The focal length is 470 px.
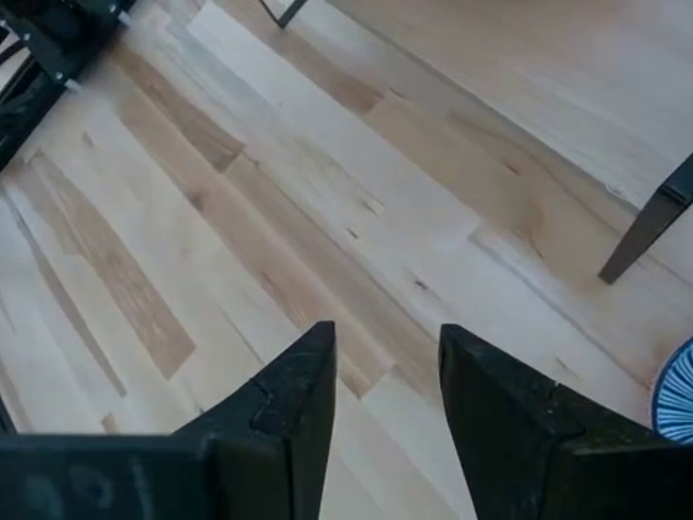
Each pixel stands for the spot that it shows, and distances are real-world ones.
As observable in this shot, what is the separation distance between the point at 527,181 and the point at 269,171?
23.9 cm

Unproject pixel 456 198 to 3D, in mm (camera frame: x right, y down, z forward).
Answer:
(91, -51, 389)

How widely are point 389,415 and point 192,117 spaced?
0.37 metres

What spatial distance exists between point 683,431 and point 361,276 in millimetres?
242

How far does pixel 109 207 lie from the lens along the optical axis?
0.53m

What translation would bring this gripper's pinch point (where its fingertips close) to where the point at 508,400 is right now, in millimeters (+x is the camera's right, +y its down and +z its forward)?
(14, 2, -39)

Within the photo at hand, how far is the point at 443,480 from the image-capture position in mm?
345

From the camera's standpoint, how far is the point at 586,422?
63 mm

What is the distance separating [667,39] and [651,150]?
0.177 feet

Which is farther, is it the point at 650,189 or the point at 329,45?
the point at 329,45

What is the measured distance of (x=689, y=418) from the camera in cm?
26.6

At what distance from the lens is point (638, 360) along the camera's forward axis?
0.32 m

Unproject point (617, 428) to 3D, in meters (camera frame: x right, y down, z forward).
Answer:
(0.036, 0.022, 0.061)

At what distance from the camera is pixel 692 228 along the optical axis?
12.71 inches

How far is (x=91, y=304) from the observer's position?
512 mm

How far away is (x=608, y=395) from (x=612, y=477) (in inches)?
12.57

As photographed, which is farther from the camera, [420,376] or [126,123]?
[126,123]

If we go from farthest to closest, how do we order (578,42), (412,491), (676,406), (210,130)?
(210,130), (412,491), (676,406), (578,42)

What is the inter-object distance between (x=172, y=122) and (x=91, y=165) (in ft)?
0.40

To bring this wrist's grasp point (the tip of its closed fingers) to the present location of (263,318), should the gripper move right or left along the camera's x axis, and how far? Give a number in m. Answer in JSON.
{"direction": "left", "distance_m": 0.087}

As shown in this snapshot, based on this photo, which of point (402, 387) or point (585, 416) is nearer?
point (585, 416)

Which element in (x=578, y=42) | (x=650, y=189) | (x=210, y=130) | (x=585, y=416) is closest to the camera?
(x=585, y=416)

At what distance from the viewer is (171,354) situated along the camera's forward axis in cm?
45.8

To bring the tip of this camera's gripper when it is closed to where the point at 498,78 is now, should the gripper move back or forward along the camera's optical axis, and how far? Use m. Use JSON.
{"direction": "forward", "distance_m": 0.131}

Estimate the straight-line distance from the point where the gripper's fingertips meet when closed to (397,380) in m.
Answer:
0.28

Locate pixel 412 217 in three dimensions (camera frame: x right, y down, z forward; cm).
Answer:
(5.6, -3.6, 40.0)

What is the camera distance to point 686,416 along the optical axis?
0.27m
